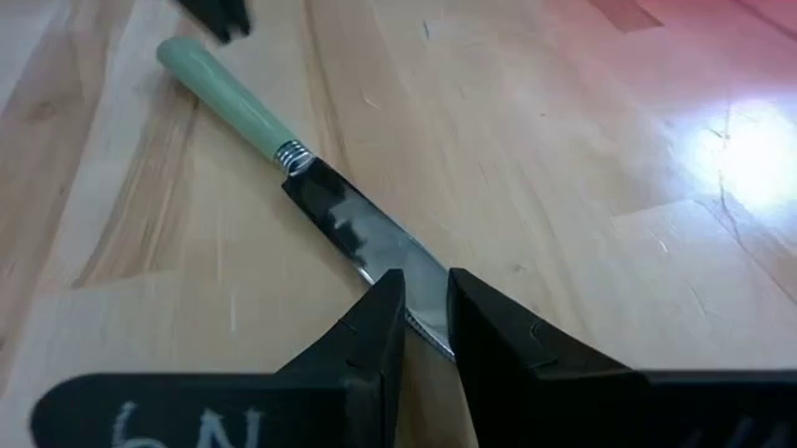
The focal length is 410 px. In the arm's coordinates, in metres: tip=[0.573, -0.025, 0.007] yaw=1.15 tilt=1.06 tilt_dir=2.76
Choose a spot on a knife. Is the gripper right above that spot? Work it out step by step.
Knife: at (366, 235)
Spot straight below the gripper: (433, 290)
Error right in the picture ≈ -0.017 m
Error up in the picture ≈ 0.016 m
Picture right, in the arm's axes = (cos(yaw), sin(yaw)) = (cos(1.15), sin(1.15)) = (0.408, 0.913)
Picture up, in the arm's axes = (-sin(yaw), cos(yaw)) = (-0.913, 0.408)
Move = error right * picture right + error up * picture up = -0.017 * (0.408, 0.913) + 0.016 * (-0.913, 0.408) = (-0.022, -0.009) m
Target = tip + move = (0.573, -0.025) + (-0.022, -0.009) = (0.551, -0.034) m
Length of the move = sqrt((-0.022)^2 + (-0.009)^2) = 0.024 m
Lined up (within 0.02 m)? 0.024 >= 0.02, so no
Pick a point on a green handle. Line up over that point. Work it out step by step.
Green handle: at (183, 56)
Spot straight below the gripper: (433, 290)
Error right in the picture ≈ -0.089 m
Error up in the picture ≈ 0.091 m
Picture right, in the arm's axes = (cos(yaw), sin(yaw)) = (cos(1.15), sin(1.15)) = (0.408, 0.913)
Picture up, in the arm's axes = (-sin(yaw), cos(yaw)) = (-0.913, 0.408)
Move = error right * picture right + error up * picture up = -0.089 * (0.408, 0.913) + 0.091 * (-0.913, 0.408) = (-0.119, -0.044) m
Target = tip + move = (0.573, -0.025) + (-0.119, -0.044) = (0.454, -0.069) m
Length of the move = sqrt((-0.119)^2 + (-0.044)^2) = 0.127 m
Lined up before moving (within 0.02 m)? 0.127 >= 0.02, so no
